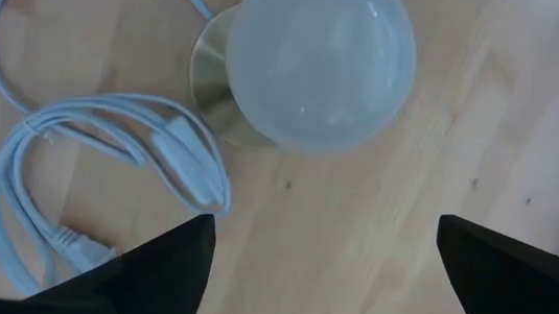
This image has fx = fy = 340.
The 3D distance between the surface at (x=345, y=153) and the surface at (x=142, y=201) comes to 15.4 cm.
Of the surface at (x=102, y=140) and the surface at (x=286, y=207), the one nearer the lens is the surface at (x=102, y=140).
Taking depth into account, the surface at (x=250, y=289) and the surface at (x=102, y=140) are 16.0 cm apart.
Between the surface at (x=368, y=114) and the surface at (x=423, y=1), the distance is 19.0 cm.
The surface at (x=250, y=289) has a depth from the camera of 28.0 cm.
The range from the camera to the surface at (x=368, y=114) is 10.5 cm.
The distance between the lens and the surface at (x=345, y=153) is 26.5 cm.
